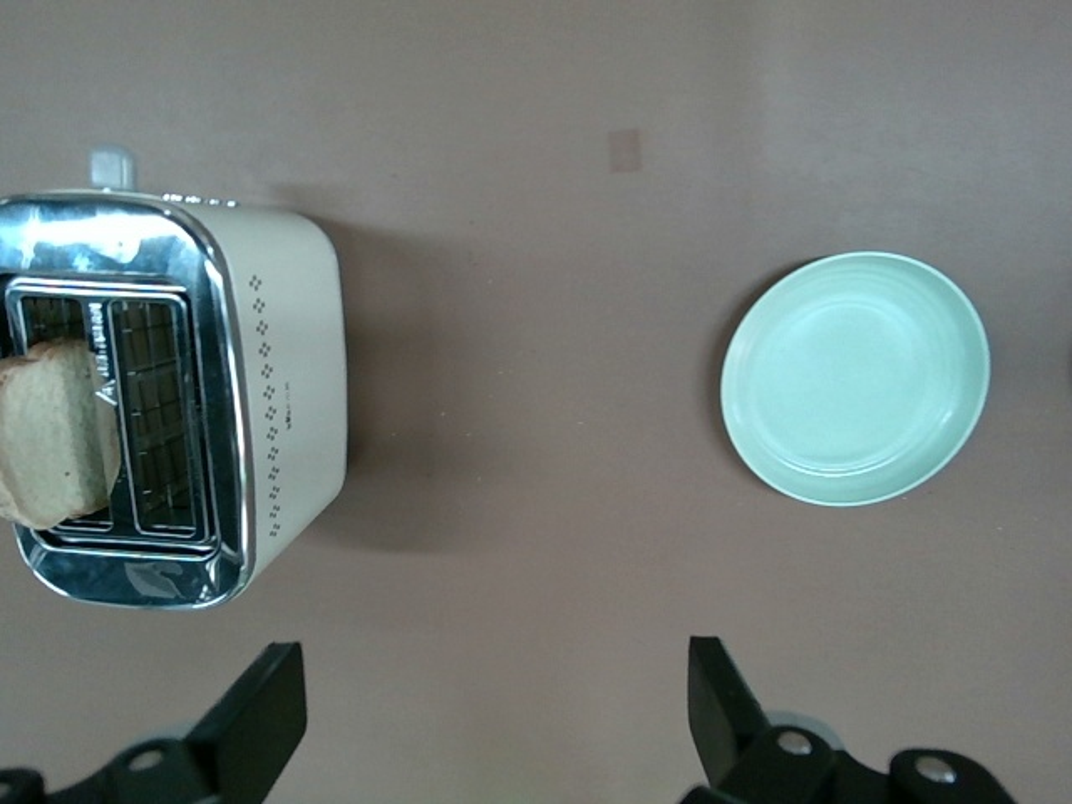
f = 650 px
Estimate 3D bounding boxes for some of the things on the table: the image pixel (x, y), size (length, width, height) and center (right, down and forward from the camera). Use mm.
1. mint green plate: [855, 379]; [194, 192, 20]; [243, -15, 502] mm

